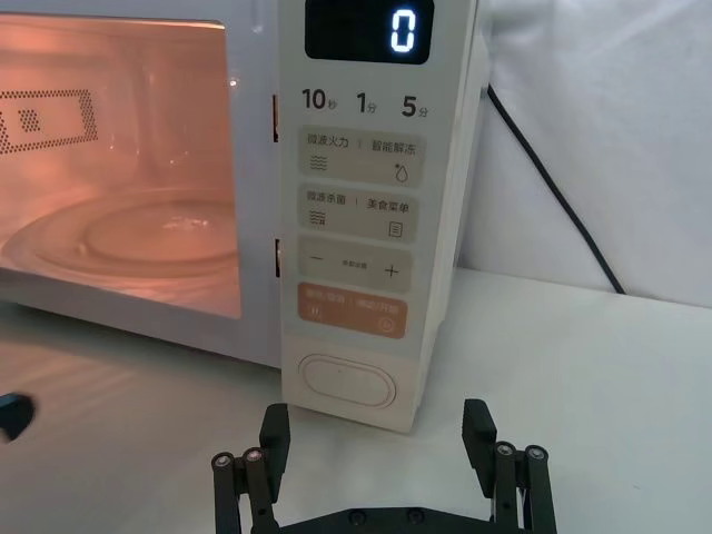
[request] Not the pixel distance, the real one: how far is the orange key @ (350, 315) from the button @ (348, 382)? Measure in centimeters. Just the number.
[reply] 4.4
[request] Along its longest axis, how long is the button @ (348, 382)? Measure in centimeters. Just the number.
[reply] 5.7
[request] Which of the button @ (348, 382) and the display @ (406, 31) is the camera farther from?
[reply] button
